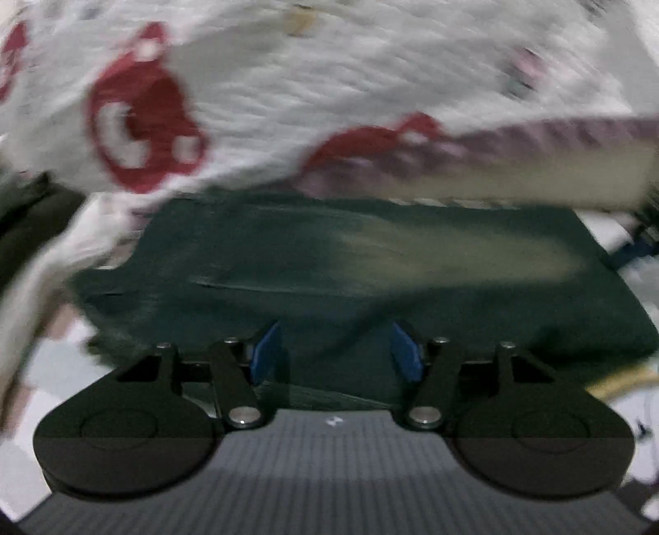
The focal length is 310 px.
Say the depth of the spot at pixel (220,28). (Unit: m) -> 0.266 meters or so.
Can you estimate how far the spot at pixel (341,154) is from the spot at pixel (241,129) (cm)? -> 12.8 centimeters
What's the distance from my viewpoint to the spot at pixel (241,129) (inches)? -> I'd estimate 13.5 inches.
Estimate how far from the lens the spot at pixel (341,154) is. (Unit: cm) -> That's 35.9 centimeters.
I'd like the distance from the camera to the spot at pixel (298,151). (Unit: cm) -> Somewhere near 35.7 centimeters.
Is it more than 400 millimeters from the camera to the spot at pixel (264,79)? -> no
